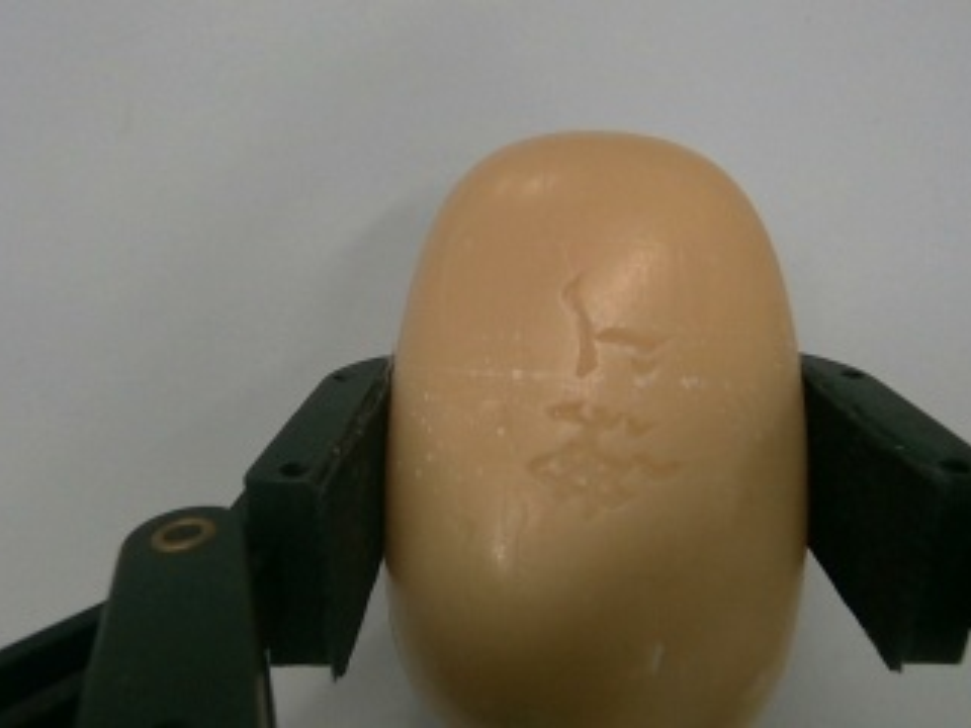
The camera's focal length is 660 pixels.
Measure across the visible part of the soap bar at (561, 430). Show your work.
Real span: about 5.3 cm
Edge pixels: (392, 430), (802, 430)
Span in pixels = 802 - 392 = 410 px
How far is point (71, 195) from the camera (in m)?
0.146
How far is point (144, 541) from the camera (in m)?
0.065
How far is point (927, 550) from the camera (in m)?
0.068
